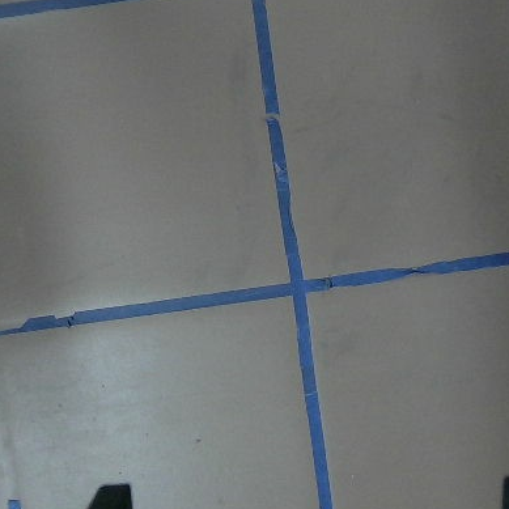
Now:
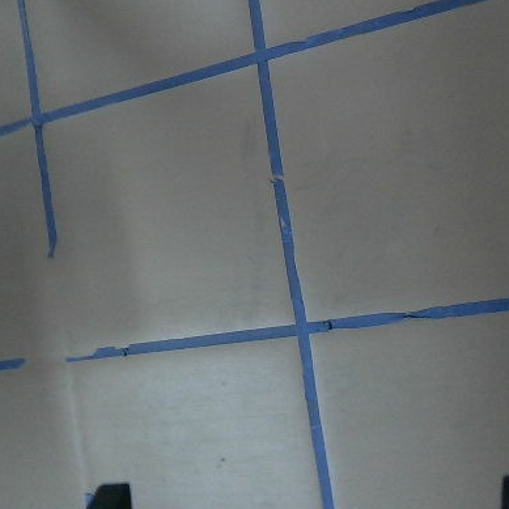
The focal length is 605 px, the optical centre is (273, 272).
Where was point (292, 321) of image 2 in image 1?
[287, 279]
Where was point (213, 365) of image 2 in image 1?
[188, 333]
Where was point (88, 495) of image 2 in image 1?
[11, 501]
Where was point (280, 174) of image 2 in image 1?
[276, 113]
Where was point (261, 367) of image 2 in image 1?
[247, 332]
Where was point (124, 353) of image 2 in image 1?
[69, 323]
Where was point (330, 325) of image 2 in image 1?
[330, 282]
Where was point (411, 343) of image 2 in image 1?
[416, 300]
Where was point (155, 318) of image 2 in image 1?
[111, 279]
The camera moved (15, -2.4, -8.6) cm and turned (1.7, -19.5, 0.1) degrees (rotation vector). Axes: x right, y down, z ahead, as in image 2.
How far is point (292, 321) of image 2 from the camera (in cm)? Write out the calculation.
In image 1: (287, 279)
Lens distortion: small
Without the rotation = (287, 279) rotated by (-1.7, 19.5, -0.1) degrees = (503, 298)
Disparity in x = 503 - 292 = 211 px
Pixels from centre = 503 - 273 = 230 px
Depth = (focal length · move right - pixels from centre · move ahead) / disparity = (605 · 15 - 230 · (-8.6)) / 211 = (9075 - (-1978)) / 211 = 11053 / 211 = 52.4 cm
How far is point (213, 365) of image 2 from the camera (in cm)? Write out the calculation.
In image 1: (188, 333)
Lens distortion: small
Without the rotation = (188, 333) rotated by (-1.7, 19.5, -0.1) degrees = (396, 352)
Disparity in x = 396 - 213 = 183 px
Pixels from centre = 396 - 273 = 123 px
Depth = (focal length · move right - pixels from centre · move ahead) / disparity = (605 · 15 - 123 · (-8.6)) / 183 = (9075 - (-1057.8)) / 183 = 10132.8 / 183 = 55.4 cm
